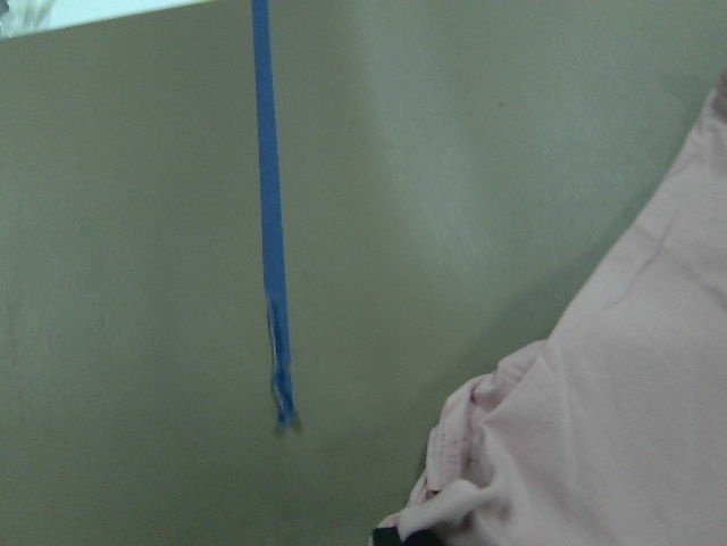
the surface at (684,481) z-depth = 18.9 centimetres
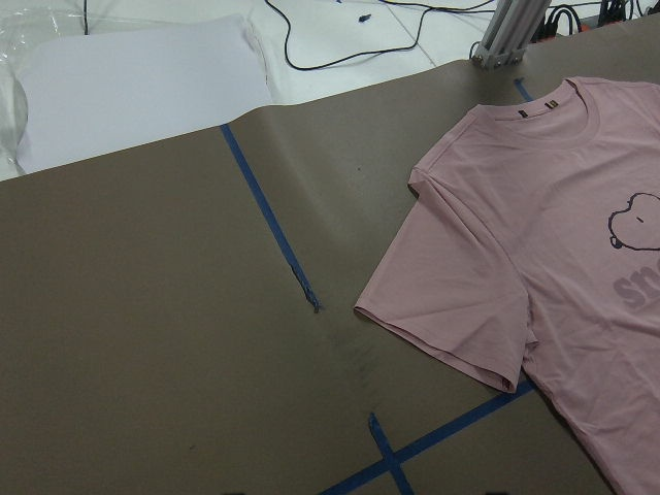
the surface at (141,101) z-depth = 68.2 centimetres
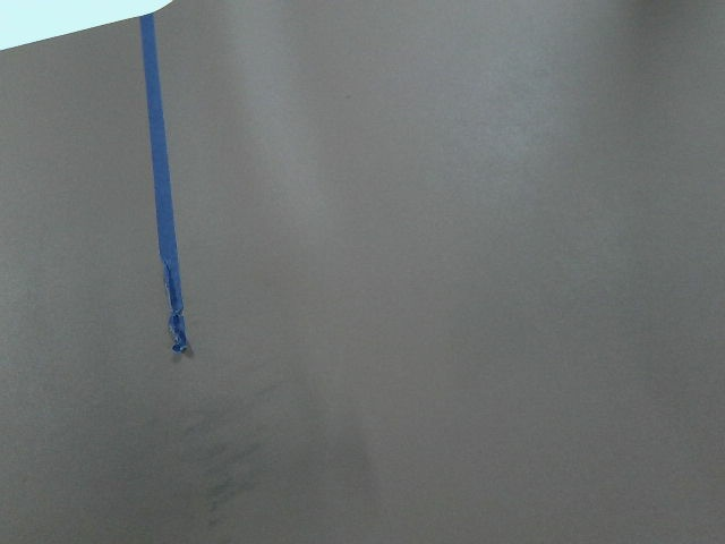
the surface at (27,50) z-depth = 36.8 centimetres
